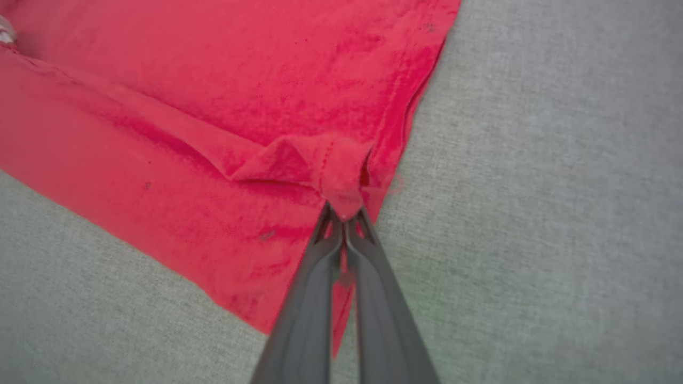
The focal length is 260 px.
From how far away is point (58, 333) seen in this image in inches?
5.46

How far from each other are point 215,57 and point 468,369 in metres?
0.211

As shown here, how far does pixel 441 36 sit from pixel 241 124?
0.121 meters

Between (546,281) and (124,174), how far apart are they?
0.735ft

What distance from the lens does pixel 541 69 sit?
0.137m

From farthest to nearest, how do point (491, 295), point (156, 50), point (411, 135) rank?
point (156, 50)
point (411, 135)
point (491, 295)

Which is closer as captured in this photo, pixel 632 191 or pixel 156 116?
pixel 632 191

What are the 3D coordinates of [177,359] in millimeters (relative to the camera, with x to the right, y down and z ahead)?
(-80, 86, 124)

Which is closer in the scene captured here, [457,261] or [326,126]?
[457,261]

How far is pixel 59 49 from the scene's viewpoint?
18.3cm

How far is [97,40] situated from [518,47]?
0.280 m

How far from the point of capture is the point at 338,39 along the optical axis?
151mm

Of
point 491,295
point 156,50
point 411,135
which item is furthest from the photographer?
point 156,50

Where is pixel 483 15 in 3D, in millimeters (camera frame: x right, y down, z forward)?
(85, -102, 151)

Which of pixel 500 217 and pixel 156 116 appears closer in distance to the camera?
pixel 500 217

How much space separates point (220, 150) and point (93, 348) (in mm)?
130

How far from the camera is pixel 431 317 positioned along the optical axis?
11.3cm

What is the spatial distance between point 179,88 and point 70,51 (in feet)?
0.366

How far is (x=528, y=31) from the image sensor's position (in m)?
0.145

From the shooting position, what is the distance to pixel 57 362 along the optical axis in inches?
5.37

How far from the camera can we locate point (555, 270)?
0.365 ft

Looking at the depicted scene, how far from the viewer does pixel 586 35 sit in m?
0.141

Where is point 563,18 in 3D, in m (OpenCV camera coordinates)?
(0.131, -0.099, 0.146)
